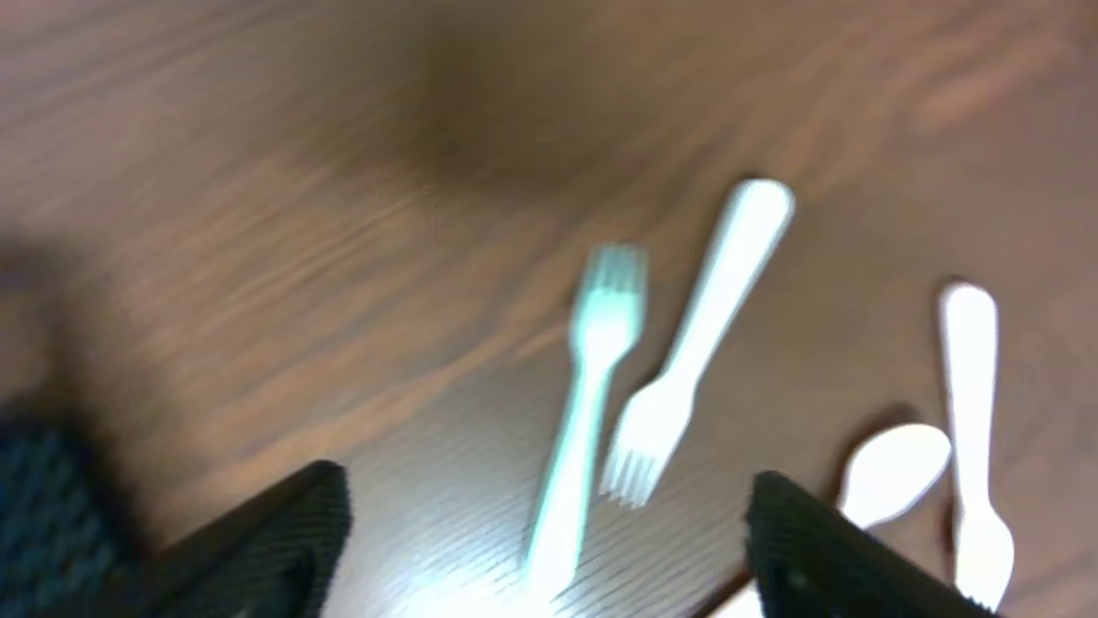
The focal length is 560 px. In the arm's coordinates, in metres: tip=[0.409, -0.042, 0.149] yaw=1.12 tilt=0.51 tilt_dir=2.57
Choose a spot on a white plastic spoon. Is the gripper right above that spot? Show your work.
White plastic spoon: pixel (898, 464)
Spot straight below the gripper: (521, 410)
Gap right in the picture: about 0.175 m
Gap up in the picture: about -0.024 m
Picture right, in the arm's axes = (cos(yaw), sin(yaw)) = (cos(1.12), sin(1.12)) = (0.436, 0.900)
Picture up, in the arm's axes = (-sin(yaw), cos(yaw)) = (-0.900, 0.436)
Move = gap right * picture right + gap up * picture up = 0.175 * (0.436, 0.900) + (-0.024) * (-0.900, 0.436) = (0.098, 0.147) m
New position = tip + move = (0.409, -0.042) + (0.098, 0.147) = (0.507, 0.105) m
Distance to move = sqrt(0.098^2 + 0.147^2) = 0.177 m
Lined up (within 0.02 m)? 0.177 >= 0.02, so no
